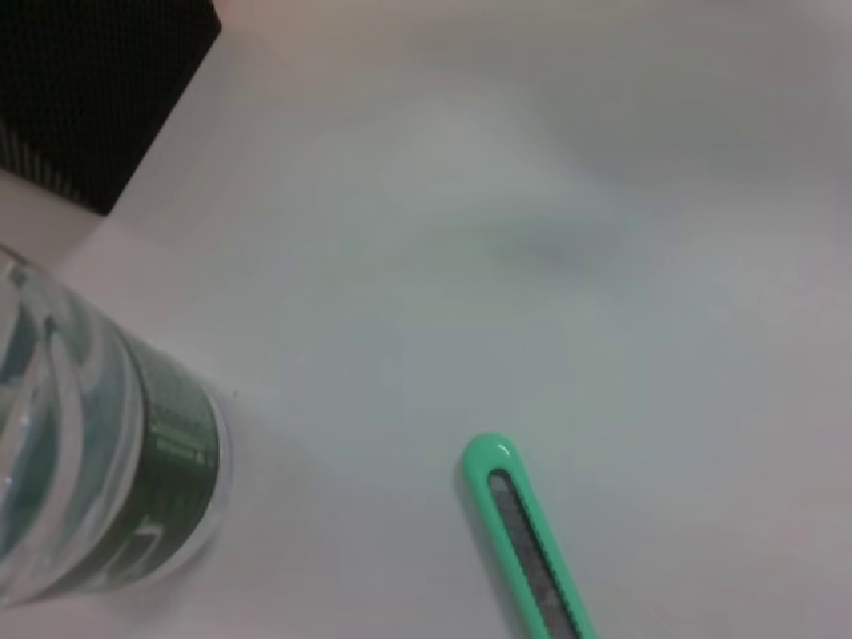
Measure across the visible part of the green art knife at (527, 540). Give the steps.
Physical size ≈ 1.5 cm
Opposite edges: (496, 554), (550, 531)
Apparent size = √((550 - 496)² + (554 - 531)²) = 59 px
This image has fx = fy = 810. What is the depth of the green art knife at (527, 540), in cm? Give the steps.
Distance from the camera = focal length × physical size / apparent size = 810 × 1.5 / 59 = 20.6 cm
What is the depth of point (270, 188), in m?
0.24
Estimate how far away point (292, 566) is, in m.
0.21
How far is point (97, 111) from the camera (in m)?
0.21
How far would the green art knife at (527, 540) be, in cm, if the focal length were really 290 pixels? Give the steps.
Distance from the camera = focal length × physical size / apparent size = 290 × 1.5 / 59 = 7.4 cm
